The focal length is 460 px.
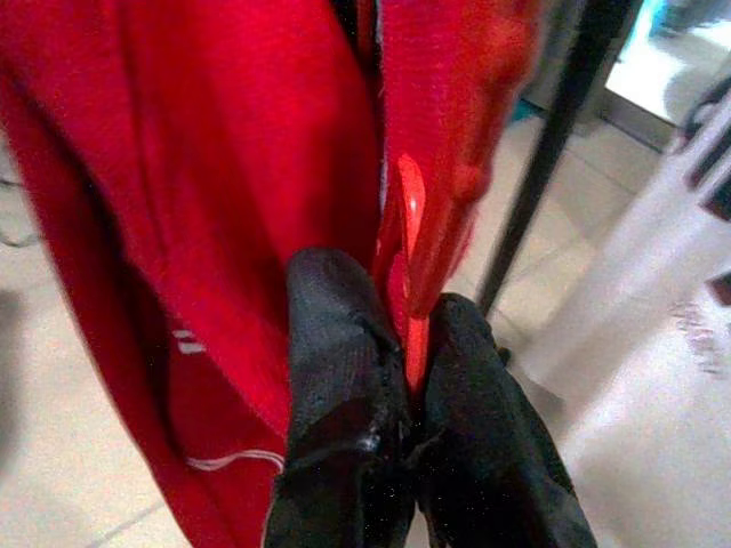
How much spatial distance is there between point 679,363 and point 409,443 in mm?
362

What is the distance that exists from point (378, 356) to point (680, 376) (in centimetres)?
36.7

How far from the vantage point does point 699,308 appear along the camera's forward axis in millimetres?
323

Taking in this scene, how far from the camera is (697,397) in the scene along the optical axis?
0.327 metres

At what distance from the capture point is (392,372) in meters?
0.063

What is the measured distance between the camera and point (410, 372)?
6.7 centimetres

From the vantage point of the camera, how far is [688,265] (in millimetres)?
338

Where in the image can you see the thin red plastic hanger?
(409, 262)

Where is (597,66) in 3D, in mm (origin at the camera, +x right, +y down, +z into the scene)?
(156, -136, 308)

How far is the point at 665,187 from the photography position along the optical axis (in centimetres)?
37.7

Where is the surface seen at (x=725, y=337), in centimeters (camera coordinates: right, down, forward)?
(23.4, 4.5, 29.8)

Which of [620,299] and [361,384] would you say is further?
[620,299]

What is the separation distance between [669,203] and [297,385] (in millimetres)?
402

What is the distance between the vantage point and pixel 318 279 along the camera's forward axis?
0.078 metres

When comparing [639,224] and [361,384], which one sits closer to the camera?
[361,384]

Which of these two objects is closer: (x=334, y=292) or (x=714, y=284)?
(x=334, y=292)

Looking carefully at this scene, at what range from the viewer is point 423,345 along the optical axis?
0.222 feet
